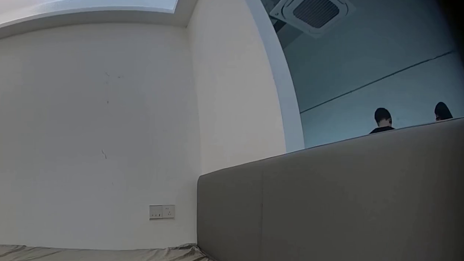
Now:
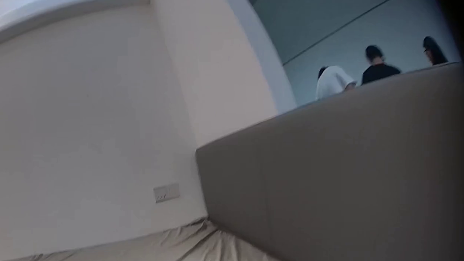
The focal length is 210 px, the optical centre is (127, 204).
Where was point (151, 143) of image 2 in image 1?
[157, 162]
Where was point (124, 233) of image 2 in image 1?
[112, 243]
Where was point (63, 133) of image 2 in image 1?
[75, 132]
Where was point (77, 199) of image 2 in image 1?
[73, 199]
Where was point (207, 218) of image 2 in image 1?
[196, 245]
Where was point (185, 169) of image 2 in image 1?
[184, 193]
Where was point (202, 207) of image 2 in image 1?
[193, 234]
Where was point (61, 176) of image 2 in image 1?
[63, 173]
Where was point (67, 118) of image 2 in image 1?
[82, 119]
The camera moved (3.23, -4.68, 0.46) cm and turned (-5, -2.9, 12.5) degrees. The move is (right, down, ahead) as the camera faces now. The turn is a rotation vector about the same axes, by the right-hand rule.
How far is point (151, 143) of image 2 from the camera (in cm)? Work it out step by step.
In image 1: (157, 162)
Lens distortion: small
With the camera's turn undone = (157, 162) rotated by (5, 2.9, -12.5) degrees = (156, 135)
Parallax in y = 135 - 143 = -8 px, too small to triangulate
Depth: about 135.9 cm
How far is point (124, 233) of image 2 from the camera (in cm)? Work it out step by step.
In image 1: (112, 243)
Lens distortion: small
With the camera's turn undone = (112, 243) rotated by (5, 2.9, -12.5) degrees = (129, 226)
Parallax in y = 226 - 233 = -7 px, too small to triangulate
Depth: about 143.1 cm
